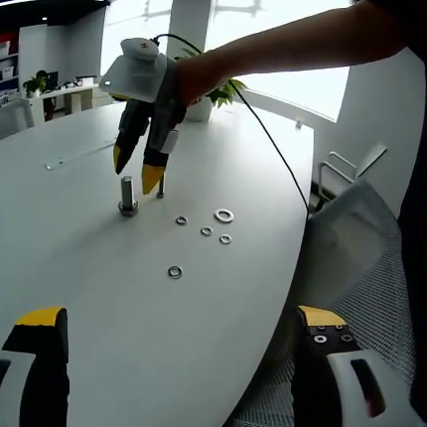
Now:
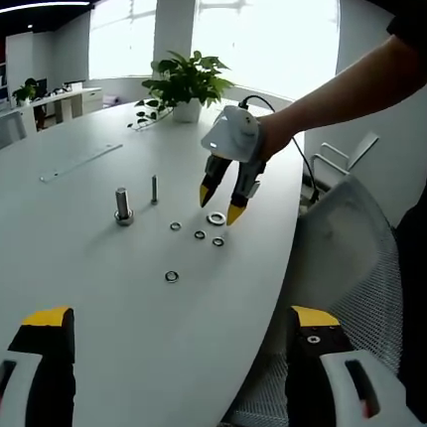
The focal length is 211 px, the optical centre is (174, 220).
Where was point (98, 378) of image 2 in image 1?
[89, 377]
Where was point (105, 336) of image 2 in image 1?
[99, 331]
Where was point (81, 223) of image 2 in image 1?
[83, 212]
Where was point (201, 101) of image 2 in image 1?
[212, 101]
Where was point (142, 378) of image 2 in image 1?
[136, 380]
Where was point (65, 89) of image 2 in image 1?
[75, 84]
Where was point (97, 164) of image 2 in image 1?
[103, 155]
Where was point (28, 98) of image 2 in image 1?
[38, 90]
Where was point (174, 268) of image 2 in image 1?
[177, 263]
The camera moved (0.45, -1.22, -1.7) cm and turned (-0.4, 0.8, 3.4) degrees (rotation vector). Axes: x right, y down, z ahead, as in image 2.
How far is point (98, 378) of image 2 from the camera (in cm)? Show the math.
Same point in image 1: (89, 377)
Lens distortion: too large to triangulate
Depth ≈ 17.2 cm
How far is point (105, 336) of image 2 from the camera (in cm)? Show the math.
Same point in image 1: (99, 331)
Lens distortion: too large to triangulate
Depth ≈ 21.5 cm
